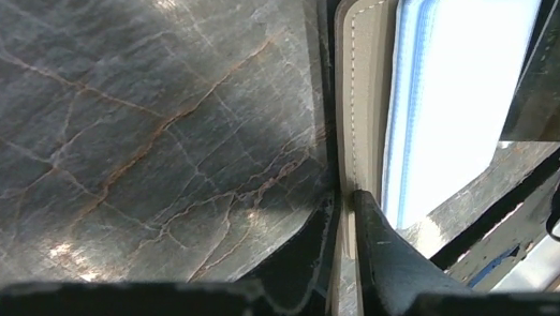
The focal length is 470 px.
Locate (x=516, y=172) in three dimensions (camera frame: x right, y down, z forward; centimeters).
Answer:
(13.8, 0.9, 25.4)

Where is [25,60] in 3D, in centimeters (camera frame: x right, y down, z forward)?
(-3.9, -1.5, 7.8)

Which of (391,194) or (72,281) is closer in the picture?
(72,281)

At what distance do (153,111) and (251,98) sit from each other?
0.072 ft

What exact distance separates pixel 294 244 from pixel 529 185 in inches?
9.89

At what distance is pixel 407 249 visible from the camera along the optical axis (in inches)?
3.70

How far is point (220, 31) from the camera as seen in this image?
0.307 feet

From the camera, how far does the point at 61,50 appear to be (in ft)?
0.262

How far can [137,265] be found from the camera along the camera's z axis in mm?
119

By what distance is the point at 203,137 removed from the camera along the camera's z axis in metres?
0.107

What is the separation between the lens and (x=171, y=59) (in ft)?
0.300

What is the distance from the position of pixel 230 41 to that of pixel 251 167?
3.7cm

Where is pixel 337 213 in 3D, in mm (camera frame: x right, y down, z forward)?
(16, 15, 124)

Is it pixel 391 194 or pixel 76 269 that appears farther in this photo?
pixel 391 194

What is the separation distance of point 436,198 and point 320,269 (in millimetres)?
106

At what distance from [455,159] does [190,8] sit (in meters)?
0.116

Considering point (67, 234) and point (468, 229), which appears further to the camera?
point (468, 229)

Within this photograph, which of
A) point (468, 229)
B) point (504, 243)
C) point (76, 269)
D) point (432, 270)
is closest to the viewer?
point (432, 270)

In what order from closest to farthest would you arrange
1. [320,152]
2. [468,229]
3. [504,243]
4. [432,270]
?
[432,270] < [320,152] < [468,229] < [504,243]

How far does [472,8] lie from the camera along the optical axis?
11.5 centimetres

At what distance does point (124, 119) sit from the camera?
0.094 metres

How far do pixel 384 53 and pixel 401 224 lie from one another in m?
0.078

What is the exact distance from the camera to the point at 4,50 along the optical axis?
76 mm
